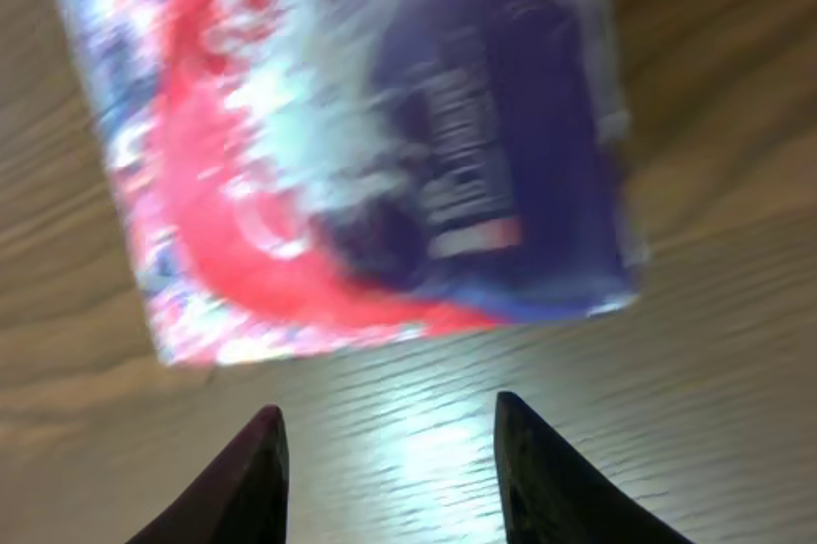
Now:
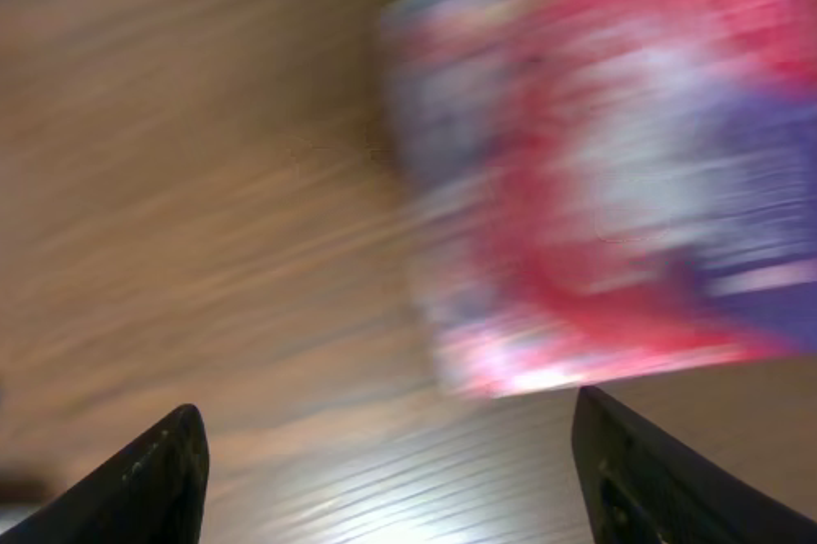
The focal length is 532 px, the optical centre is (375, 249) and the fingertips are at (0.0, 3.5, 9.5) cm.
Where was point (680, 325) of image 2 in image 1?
[362, 301]
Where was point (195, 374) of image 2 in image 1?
[20, 324]
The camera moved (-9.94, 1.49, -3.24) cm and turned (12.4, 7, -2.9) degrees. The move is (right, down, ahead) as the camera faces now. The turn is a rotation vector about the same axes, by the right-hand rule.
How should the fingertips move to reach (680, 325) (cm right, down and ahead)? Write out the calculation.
Same point in image 1: (362, 301)
Lens distortion: small
Without the rotation = (362, 301) rotated by (-12.4, -7, 2.9) degrees = (288, 421)
Shift in x = 288 - 680 = -392 px
Pixels from centre = 288 - 375 = -87 px
Depth = (focal length * move right - pixels from centre * move ahead) / shift = (532 * (-9.94) - (-87) * (-3.24)) / (-392) = (-5288.08 - 281.88) / (-392) = -5569.96 / (-392) = 14.2 cm
Right of the camera = (x - centre x) * depth / focal length = (680 - 375) * 14.2 / 532 = 8.1 cm
Down from the camera = (y - centre y) * depth / focal length = (325 - 249) * 14.2 / 532 = 2.0 cm
Offset = (right, down, depth) - fingertips = (8.1, 2.0, 14.2) - (0.0, 3.5, 9.5) = (8.1, -1.5, 4.7) cm
Would closing now pinch that exact spot? no
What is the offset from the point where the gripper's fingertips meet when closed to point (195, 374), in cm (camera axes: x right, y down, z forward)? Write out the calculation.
Same point in image 1: (20, 324)
Lens distortion: small
Without the rotation = (20, 324) rotated by (-12.4, -7, 2.9) degrees = (-115, 438)
Shift in x = -115 - 195 = -310 px
Pixels from centre = -115 - 375 = -490 px
Depth = (focal length * move right - pixels from centre * move ahead) / shift = (532 * (-9.94) - (-490) * (-3.24)) / (-310) = (-5288.08 - 1587.6) / (-310) = -6875.68 / (-310) = 22.2 cm
Right of the camera = (x - centre x) * depth / focal length = (195 - 375) * 22.2 / 532 = -7.5 cm
Down from the camera = (y - centre y) * depth / focal length = (374 - 249) * 22.2 / 532 = 5.2 cm
Offset = (right, down, depth) - fingertips = (-7.5, 5.2, 22.2) - (0.0, 3.5, 9.5) = (-7.5, 1.7, 12.7) cm
Would closing now pinch that exact spot? no
